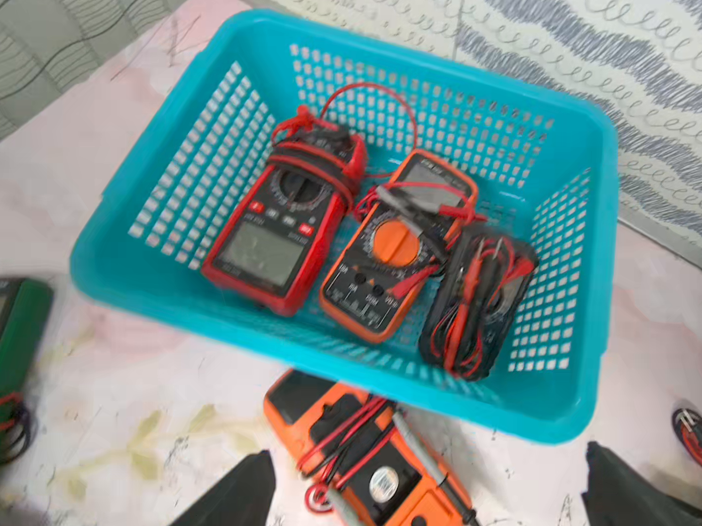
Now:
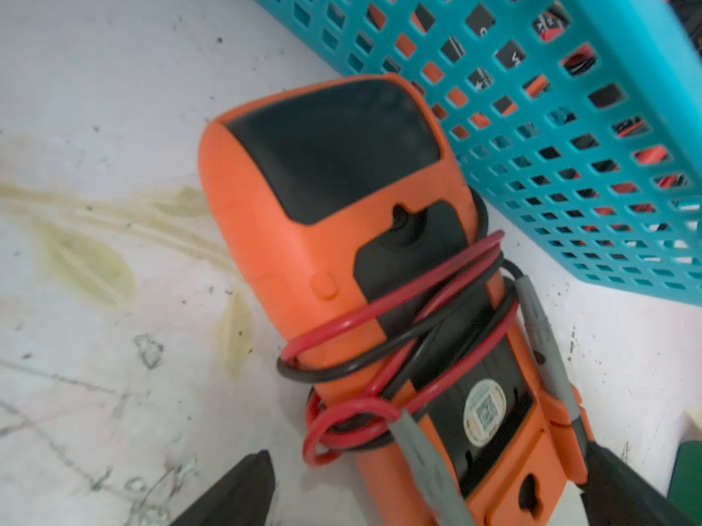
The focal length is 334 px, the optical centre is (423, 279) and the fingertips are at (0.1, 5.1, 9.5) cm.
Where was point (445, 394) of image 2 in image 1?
[356, 477]
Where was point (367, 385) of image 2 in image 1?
[320, 478]
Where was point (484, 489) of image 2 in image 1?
[388, 523]
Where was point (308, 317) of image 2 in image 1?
[299, 455]
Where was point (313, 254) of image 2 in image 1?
[296, 433]
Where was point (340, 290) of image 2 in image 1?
[305, 443]
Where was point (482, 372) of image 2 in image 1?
[380, 464]
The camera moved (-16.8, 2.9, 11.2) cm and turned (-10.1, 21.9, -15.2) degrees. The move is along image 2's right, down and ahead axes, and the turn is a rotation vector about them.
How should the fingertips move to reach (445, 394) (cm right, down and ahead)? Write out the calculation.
Same point in image 1: (356, 477)
Lens distortion: small
With the camera's turn undone = (356, 477) rotated by (10.1, -21.9, 15.2) degrees = (167, 390)
Shift in x = 167 − 445 = -278 px
Pixels from centre = 167 − 423 = -256 px
Depth = (focal length × move right − pixels from centre × move ahead) / shift = (334 × (-16.8) − (-256) × 11.2) / (-278) = (-5611.2 − (-2867.2)) / (-278) = -2744 / (-278) = 9.9 cm
Right of the camera ≈ 0.7 cm
Down from the camera ≈ 3.2 cm
Offset = (right, down, depth) − fingertips = (0.7, 3.2, 9.9) − (0.1, 5.1, 9.5) = (0.6, -1.9, 0.4) cm
If I closed now, would that point be between the fingertips? maybe
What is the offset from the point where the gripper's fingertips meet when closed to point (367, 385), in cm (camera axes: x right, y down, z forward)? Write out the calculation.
Same point in image 1: (320, 478)
Lens distortion: small
With the camera's turn undone = (320, 478) rotated by (10.1, -21.9, 15.2) degrees = (117, 387)
Shift in x = 117 − 367 = -250 px
Pixels from centre = 117 − 423 = -306 px
Depth = (focal length × move right − pixels from centre × move ahead) / shift = (334 × (-16.8) − (-306) × 11.2) / (-250) = (-5611.2 − (-3427.2)) / (-250) = -2184 / (-250) = 8.7 cm
Right of the camera ≈ -1.5 cm
Down from the camera ≈ 2.6 cm
Offset = (right, down, depth) − fingertips = (-1.5, 2.6, 8.7) − (0.1, 5.1, 9.5) = (-1.6, -2.5, -0.8) cm
If I closed now, would that point be between the fingertips? no
